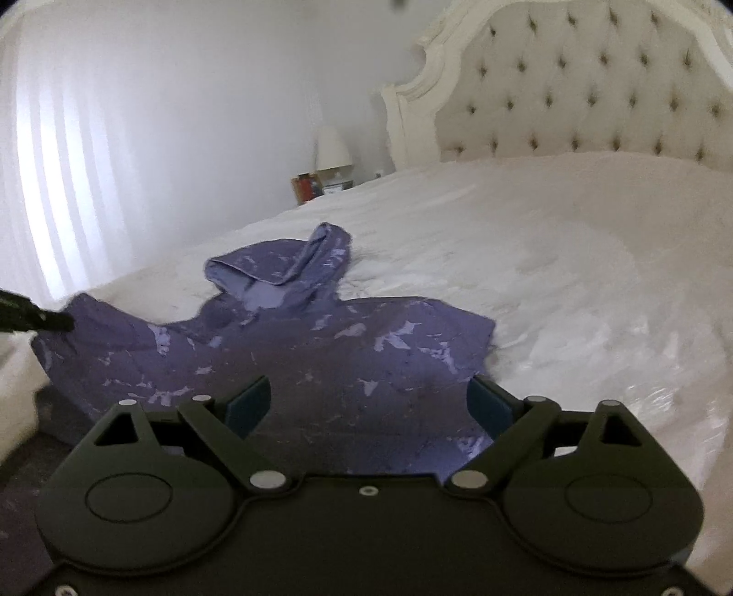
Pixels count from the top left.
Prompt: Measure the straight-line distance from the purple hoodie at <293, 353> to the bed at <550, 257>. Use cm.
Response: Roughly 32.5 cm.

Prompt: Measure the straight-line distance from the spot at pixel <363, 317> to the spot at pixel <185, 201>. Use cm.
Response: Roughly 140.8 cm.

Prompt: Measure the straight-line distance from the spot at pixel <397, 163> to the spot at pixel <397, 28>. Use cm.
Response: Roughly 68.0 cm.

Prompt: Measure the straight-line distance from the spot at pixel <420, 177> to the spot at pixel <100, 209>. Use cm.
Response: Roughly 131.7 cm.

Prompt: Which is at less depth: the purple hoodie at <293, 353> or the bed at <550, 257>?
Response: Should be the purple hoodie.

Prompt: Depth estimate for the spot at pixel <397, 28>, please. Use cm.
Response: Looks like 116.6 cm.

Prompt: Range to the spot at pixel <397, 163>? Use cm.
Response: I'd estimate 146.8 cm.

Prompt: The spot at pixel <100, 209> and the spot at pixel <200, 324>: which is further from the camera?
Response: The spot at pixel <100, 209> is the more distant one.

